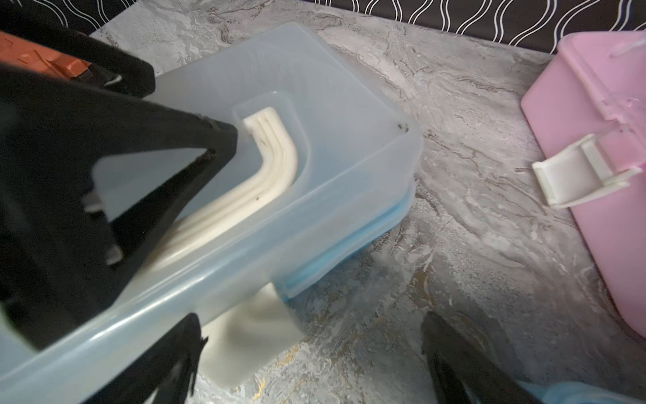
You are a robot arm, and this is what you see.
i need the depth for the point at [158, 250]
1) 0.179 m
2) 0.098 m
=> 2
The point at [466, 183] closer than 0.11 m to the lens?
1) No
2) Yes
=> 1
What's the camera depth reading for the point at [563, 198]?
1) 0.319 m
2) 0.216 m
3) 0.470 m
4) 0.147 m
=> 2
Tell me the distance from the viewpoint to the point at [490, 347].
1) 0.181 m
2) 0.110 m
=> 1
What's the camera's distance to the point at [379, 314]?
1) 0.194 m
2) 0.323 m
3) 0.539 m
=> 1
